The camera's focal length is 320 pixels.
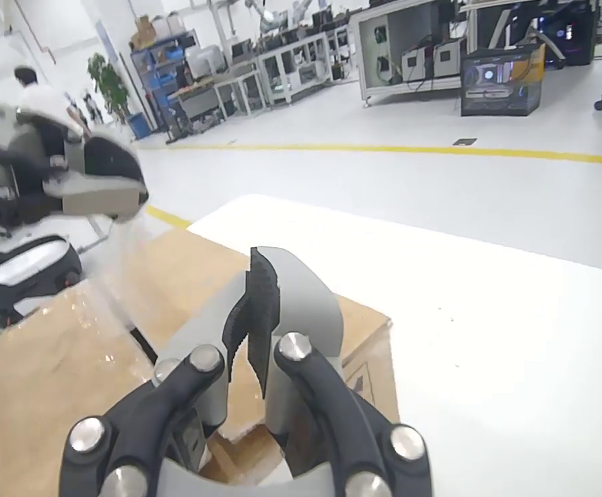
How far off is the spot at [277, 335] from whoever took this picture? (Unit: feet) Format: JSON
{"estimate_ft": 0.3}

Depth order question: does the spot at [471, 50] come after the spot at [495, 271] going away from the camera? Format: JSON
{"estimate": true}

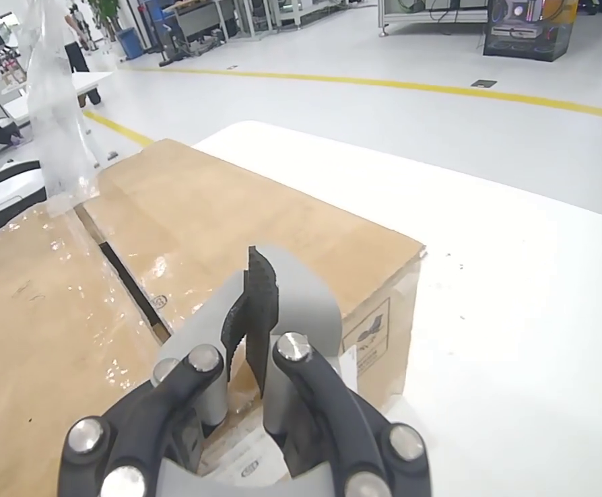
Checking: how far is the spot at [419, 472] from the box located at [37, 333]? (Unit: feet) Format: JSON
{"estimate_ft": 0.7}

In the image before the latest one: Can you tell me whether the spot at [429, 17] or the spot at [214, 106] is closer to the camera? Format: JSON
{"estimate": "spot at [429, 17]"}

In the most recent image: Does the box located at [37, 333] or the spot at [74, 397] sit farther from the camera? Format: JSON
{"estimate": "box located at [37, 333]"}

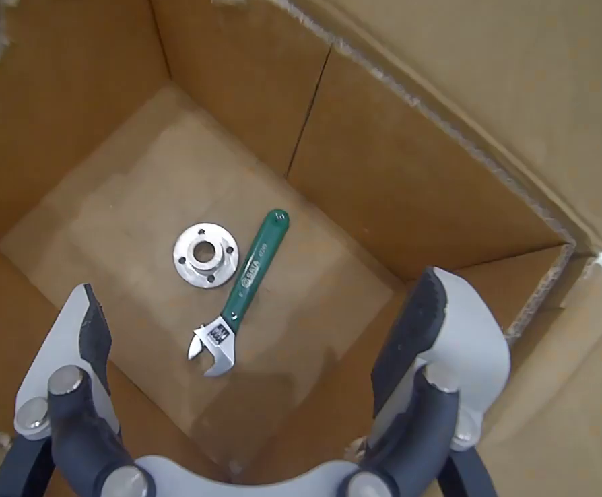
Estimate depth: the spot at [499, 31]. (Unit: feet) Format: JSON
{"estimate_ft": 0.4}

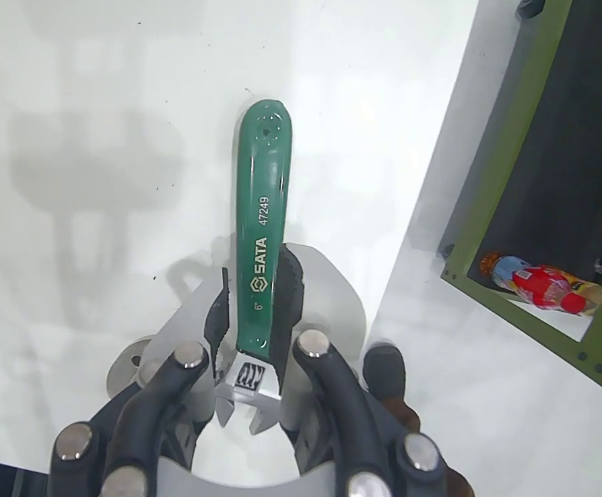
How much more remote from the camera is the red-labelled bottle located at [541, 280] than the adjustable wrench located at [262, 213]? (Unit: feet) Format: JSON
{"estimate_ft": 1.5}

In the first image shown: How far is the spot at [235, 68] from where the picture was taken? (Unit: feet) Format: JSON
{"estimate_ft": 16.7}

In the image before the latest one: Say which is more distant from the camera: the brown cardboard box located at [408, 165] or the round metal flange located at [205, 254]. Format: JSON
{"estimate": "round metal flange"}

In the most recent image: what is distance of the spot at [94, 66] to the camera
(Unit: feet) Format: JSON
{"estimate_ft": 0.4}

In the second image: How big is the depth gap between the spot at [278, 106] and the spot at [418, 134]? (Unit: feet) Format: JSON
{"estimate_ft": 2.3}

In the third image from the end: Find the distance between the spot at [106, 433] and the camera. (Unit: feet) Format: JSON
{"estimate_ft": 0.2}

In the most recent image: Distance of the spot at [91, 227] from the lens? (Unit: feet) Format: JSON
{"estimate_ft": 0.4}

